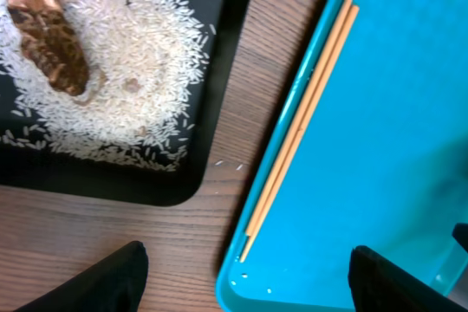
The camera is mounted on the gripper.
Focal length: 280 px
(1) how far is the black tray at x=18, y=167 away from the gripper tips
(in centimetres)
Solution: 17.9 centimetres in a straight line.
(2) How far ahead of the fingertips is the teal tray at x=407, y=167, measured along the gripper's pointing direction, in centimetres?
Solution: Around 18.2 centimetres forward.
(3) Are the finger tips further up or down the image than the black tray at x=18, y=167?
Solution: In the image, the finger tips appear further down.
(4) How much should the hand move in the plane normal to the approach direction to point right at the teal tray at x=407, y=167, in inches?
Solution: Move the gripper 6.4 inches right and 2.5 inches down.
